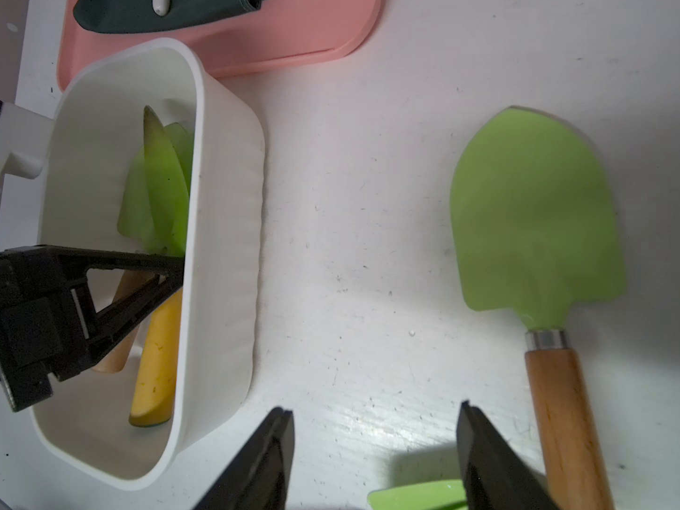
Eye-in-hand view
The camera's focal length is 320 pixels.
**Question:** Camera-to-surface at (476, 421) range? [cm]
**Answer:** Relative to the camera, the surface at (476, 421) sits at a depth of 8.5 centimeters.

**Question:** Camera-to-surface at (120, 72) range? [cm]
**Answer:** Relative to the camera, the surface at (120, 72) sits at a depth of 23.2 centimeters.

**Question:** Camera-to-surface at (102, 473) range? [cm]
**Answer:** Relative to the camera, the surface at (102, 473) sits at a depth of 20.0 centimeters.

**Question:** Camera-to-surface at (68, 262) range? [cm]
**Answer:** Relative to the camera, the surface at (68, 262) sits at a depth of 17.7 centimeters.

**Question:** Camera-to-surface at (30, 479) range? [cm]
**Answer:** Relative to the camera, the surface at (30, 479) sits at a depth of 36.3 centimeters.

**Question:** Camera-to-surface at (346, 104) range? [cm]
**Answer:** Relative to the camera, the surface at (346, 104) sits at a depth of 20.9 centimeters.

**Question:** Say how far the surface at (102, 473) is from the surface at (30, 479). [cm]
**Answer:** The 3D distance between the surface at (102, 473) and the surface at (30, 479) comes to 25.8 centimeters.

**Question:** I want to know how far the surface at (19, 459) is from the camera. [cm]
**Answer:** The surface at (19, 459) appears at a camera distance of 37.5 centimeters.

